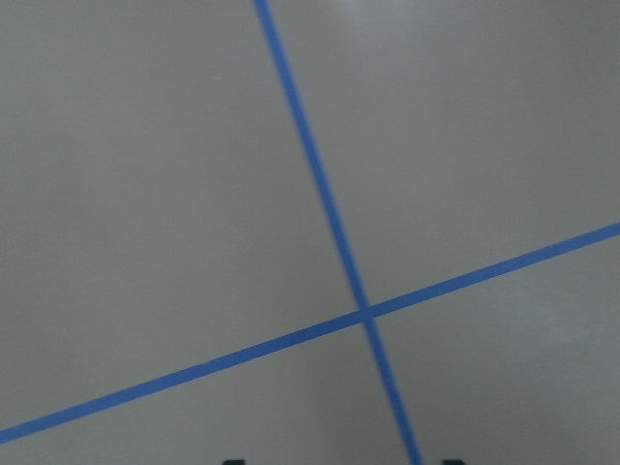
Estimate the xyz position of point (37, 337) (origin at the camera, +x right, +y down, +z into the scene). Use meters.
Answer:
(-0.219, 0.083, 0.360)

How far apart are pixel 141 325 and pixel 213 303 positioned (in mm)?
60

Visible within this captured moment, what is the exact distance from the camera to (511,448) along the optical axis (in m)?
0.388

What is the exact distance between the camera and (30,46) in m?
0.355

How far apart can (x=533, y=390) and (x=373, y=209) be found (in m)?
0.210

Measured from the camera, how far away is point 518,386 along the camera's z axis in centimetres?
38.7

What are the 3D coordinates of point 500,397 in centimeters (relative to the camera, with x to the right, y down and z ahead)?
(16.4, 14.1, 38.6)

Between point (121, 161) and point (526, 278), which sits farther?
point (526, 278)

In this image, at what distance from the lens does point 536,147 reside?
1.251 feet

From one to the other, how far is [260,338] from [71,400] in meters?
0.160

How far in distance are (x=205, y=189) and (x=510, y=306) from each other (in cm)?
27.5

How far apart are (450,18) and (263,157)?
19.5 centimetres

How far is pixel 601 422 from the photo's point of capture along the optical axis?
1.289ft

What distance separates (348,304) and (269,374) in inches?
3.41

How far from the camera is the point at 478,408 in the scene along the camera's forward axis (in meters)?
0.385

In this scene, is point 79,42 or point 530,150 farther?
point 530,150

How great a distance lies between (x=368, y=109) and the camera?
0.372 metres

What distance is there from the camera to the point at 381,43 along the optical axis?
37.2cm

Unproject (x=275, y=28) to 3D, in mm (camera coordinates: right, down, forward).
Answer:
(-28, -168, 366)

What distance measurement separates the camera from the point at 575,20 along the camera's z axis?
1.249ft
